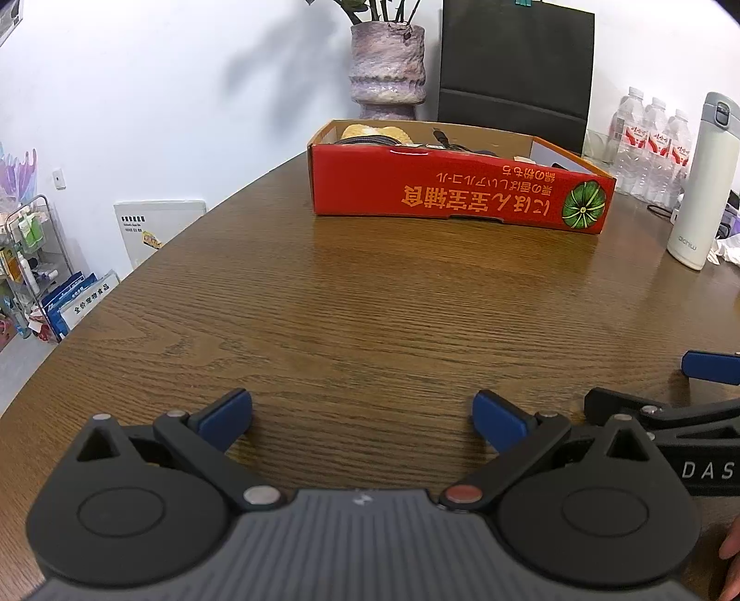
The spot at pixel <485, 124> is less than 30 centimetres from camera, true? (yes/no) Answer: No
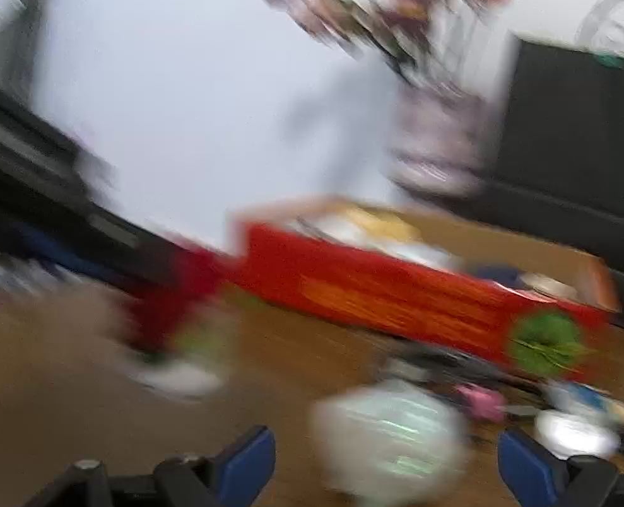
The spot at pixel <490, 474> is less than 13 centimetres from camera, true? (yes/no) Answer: No
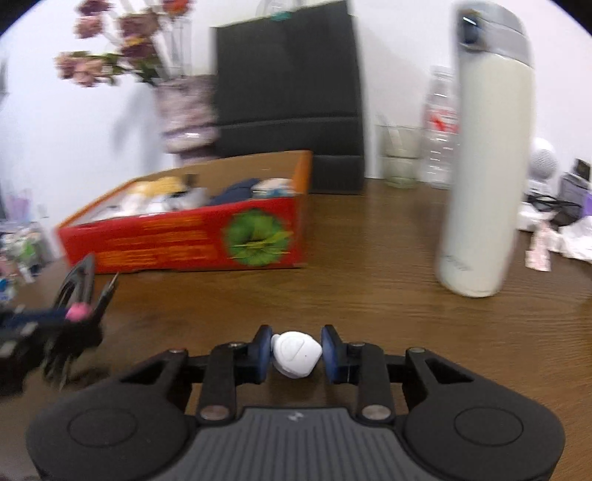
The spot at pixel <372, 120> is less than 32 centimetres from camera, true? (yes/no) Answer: No
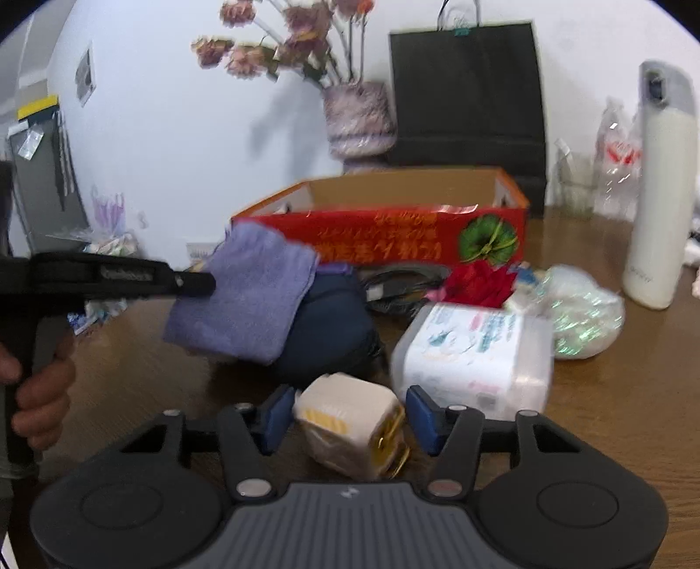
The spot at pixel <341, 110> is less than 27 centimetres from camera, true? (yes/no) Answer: No
